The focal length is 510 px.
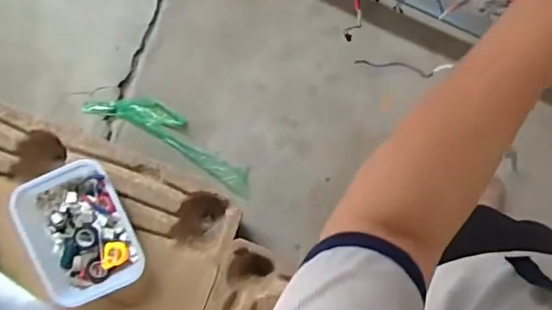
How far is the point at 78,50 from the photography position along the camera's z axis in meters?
1.442

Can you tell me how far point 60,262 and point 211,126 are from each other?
0.507 metres

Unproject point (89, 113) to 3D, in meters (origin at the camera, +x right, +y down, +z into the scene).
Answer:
(-0.497, -0.115, 1.408)

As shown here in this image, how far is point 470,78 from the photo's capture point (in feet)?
1.088

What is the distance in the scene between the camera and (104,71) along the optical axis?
148.2 centimetres

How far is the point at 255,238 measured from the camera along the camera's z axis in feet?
4.694

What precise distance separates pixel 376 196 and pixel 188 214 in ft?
3.547

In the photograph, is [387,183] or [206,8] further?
[206,8]

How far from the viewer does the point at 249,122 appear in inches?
56.59

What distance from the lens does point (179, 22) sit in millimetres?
1401

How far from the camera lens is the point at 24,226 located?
1310 millimetres

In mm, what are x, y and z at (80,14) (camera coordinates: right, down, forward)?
(-543, -396, 1457)

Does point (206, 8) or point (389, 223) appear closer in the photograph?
point (389, 223)

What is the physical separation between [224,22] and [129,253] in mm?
658

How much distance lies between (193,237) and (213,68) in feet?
1.544

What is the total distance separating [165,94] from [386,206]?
3.807ft

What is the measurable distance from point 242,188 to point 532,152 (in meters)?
0.823

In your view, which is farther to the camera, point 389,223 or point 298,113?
point 298,113

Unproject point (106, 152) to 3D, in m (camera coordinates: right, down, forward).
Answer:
(-0.422, -0.007, 1.316)

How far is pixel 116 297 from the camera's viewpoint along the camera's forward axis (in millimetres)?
1379

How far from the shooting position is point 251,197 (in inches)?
56.15
